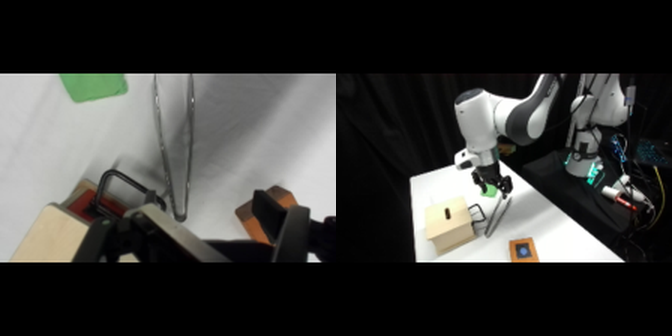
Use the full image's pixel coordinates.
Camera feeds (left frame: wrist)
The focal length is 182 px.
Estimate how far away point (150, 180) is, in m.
0.316
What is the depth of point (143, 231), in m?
0.099
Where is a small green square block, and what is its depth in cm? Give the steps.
Location: (93, 86)
Opposite edges: (65, 88), (126, 88)
Size in pixels = 126 - 65 = 61 px
Real size: about 8.8 cm
Depth = focal length * real size / size in pixels = 182 * 8.8 / 61 = 26.3 cm
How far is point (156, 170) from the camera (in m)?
0.312
